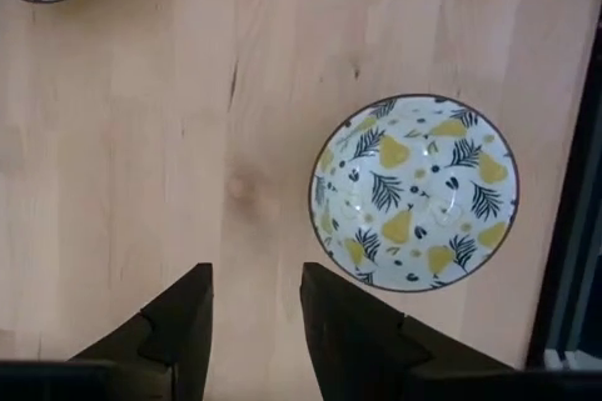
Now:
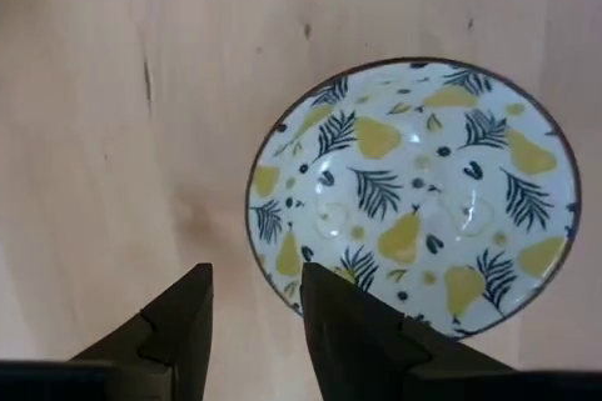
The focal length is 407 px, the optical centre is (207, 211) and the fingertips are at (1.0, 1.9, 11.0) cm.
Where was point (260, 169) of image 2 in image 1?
[328, 150]
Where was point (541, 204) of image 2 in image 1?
[495, 202]
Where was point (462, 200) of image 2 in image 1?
[442, 203]
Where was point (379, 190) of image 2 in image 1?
[388, 190]
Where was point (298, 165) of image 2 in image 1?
[340, 160]
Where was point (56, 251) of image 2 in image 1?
[113, 208]
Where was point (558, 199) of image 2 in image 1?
[506, 197]
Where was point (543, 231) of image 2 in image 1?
[495, 219]
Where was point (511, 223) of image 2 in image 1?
[474, 216]
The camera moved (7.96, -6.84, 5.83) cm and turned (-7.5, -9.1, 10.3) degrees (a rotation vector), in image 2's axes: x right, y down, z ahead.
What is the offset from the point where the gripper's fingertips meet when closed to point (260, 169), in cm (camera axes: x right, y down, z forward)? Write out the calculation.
In image 1: (328, 150)
Lens distortion: small
With the camera's turn undone = (328, 150) rotated by (7.5, 9.1, -10.3) degrees = (388, 59)
Disparity in x = 388 - 260 = 128 px
Pixels from centre = 388 - 207 = 181 px
Depth = (focal length * move right - pixels from centre * move ahead) / disparity = (407 * 7.96 - 181 * 5.83) / 128 = (3239.72 - 1055.23) / 128 = 2184.49 / 128 = 17.1 cm
Right of the camera = (x - centre x) * depth / focal length = (260 - 207) * 17.1 / 407 = 2.2 cm
Down from the camera = (y - centre y) * depth / focal length = (169 - 211) * 17.1 / 407 = -1.8 cm
Offset = (right, down, depth) - fingertips = (2.2, -1.8, 17.1) - (1.0, 1.9, 11.0) = (1.2, -3.7, 6.1) cm
Would closing now pinch that exact spot? no
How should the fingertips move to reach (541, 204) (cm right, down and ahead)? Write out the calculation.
In image 1: (495, 202)
Lens distortion: small
With the camera's turn undone = (495, 202) rotated by (7.5, 9.1, -10.3) degrees = (600, 76)
Disparity in y = 76 - 204 = -128 px
Pixels from centre = 76 - 211 = -135 px
Depth = (focal length * move down - pixels from centre * move ahead) / disparity = (407 * (-6.84) - (-135) * 5.83) / (-128) = (-2783.88 - (-787.05)) / (-128) = -1996.83 / (-128) = 15.6 cm
Right of the camera ≈ 13.0 cm
Down from the camera ≈ -0.3 cm
Offset = (right, down, depth) - fingertips = (13.0, -0.3, 15.6) - (1.0, 1.9, 11.0) = (12.0, -2.2, 4.6) cm
Would closing now pinch that exact spot? no
